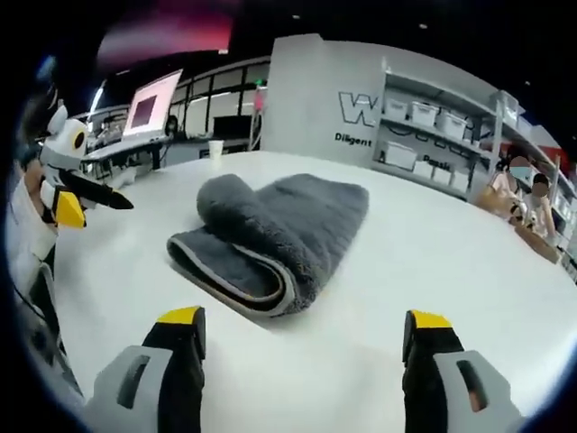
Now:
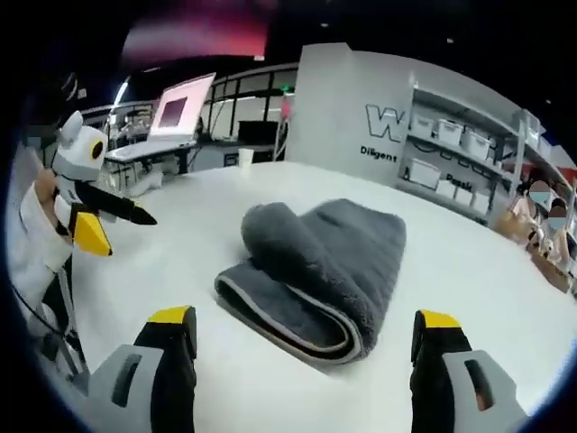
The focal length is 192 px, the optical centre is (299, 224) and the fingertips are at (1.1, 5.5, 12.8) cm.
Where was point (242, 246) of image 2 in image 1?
[197, 218]
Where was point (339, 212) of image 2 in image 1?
[297, 184]
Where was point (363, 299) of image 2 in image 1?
[300, 248]
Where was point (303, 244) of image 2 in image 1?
[245, 204]
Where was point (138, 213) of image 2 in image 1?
[116, 198]
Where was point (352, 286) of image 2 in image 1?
[289, 237]
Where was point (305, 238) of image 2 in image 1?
[248, 200]
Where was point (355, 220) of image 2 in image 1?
[313, 190]
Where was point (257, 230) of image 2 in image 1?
[207, 198]
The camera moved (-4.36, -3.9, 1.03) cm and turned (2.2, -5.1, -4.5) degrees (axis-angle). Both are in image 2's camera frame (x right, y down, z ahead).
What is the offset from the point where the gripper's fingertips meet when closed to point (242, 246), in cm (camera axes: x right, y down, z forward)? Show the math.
Match in image 1: (197, 218)
Lens distortion: too large to triangulate
Estimated depth ≈ 28.0 cm
Right of the camera ≈ -8.6 cm
Down from the camera ≈ 3.3 cm
Offset = (right, down, depth) - fingertips = (-8.6, 3.3, 28.0) - (1.1, 5.5, 12.8) = (-9.7, -2.2, 15.2) cm
Would the fingertips close on that exact spot? no
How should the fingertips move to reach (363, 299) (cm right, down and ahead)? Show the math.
Match in image 1: (300, 248)
Lens distortion: too large to triangulate
Estimated depth ≈ 15.5 cm
Right of the camera ≈ 5.7 cm
Down from the camera ≈ 6.7 cm
Offset = (right, down, depth) - fingertips = (5.7, 6.7, 15.5) - (1.1, 5.5, 12.8) = (4.6, 1.2, 2.7) cm
Would the fingertips close on that exact spot? no
